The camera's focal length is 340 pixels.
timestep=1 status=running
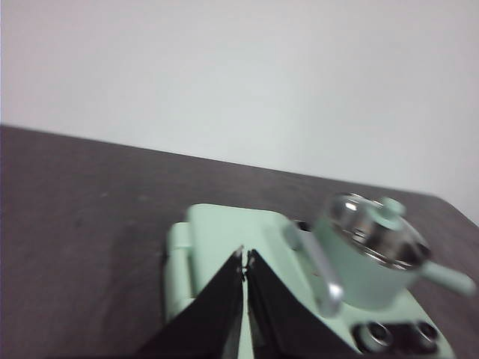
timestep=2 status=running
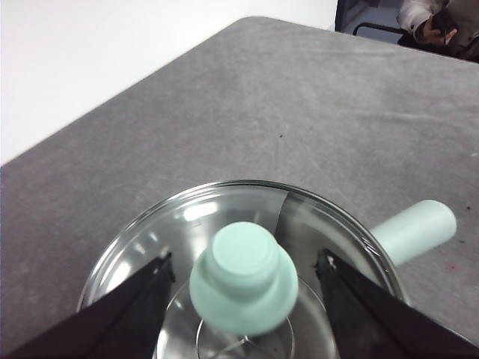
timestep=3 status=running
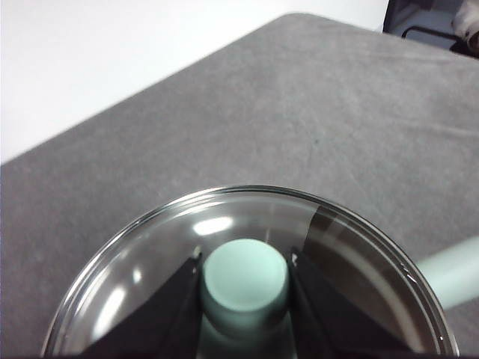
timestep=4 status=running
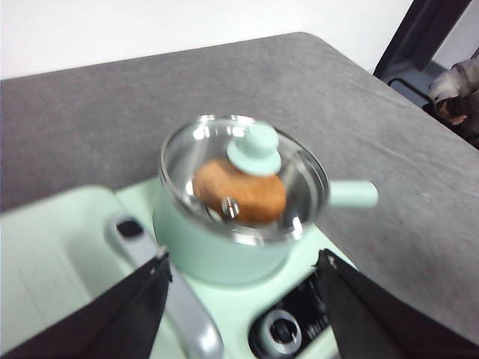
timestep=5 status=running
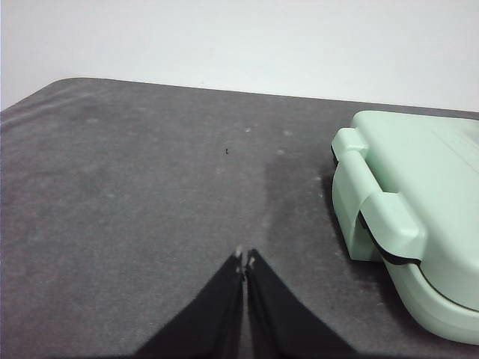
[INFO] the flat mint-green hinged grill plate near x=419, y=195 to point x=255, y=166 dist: 222 millimeters.
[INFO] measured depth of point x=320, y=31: 641 millimeters.
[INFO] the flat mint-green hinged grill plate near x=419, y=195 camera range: 242 millimeters.
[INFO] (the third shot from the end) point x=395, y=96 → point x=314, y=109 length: 131 millimeters.
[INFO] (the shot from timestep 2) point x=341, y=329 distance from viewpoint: 98 millimeters.
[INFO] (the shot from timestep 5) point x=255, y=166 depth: 433 millimeters.
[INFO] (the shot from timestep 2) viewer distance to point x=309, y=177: 428 millimeters.
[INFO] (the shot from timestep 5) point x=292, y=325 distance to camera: 74 millimeters.
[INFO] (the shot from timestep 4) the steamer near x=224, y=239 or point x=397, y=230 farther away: Point x=397, y=230.
